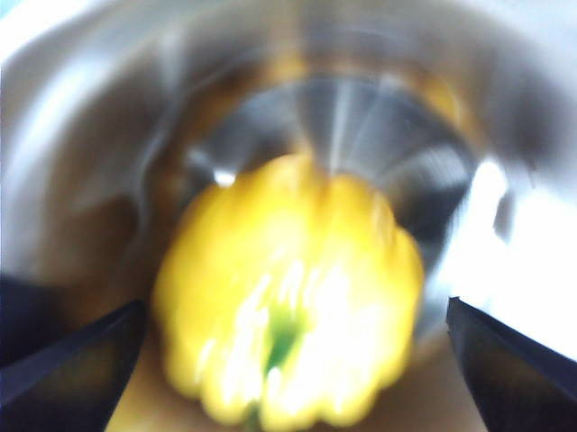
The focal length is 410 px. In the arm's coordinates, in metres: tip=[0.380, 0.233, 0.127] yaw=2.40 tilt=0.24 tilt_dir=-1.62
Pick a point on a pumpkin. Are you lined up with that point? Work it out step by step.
Pumpkin: pixel (288, 333)
Where the gripper would land: (298, 312)
Gap right in the image ≈ -0.001 m
Gap up in the image ≈ 0.002 m
Image right, in the arm's axes = (cos(yaw), sin(yaw)) = (cos(2.40), sin(2.40)) = (-0.737, 0.675)
Image up, in the arm's axes = (-sin(yaw), cos(yaw)) = (-0.675, -0.737)
Move = gap right × image right + gap up × image up = -0.001 × (-0.737, 0.675) + 0.002 × (-0.675, -0.737) = (-0.001, -0.002) m
New position = tip + move = (0.380, 0.233) + (-0.001, -0.002) = (0.379, 0.231) m
Distance to move = √((-0.001)² + (-0.002)²) = 0.002 m
Lined up (within 0.02 m)? 0.002 < 0.02, so yes
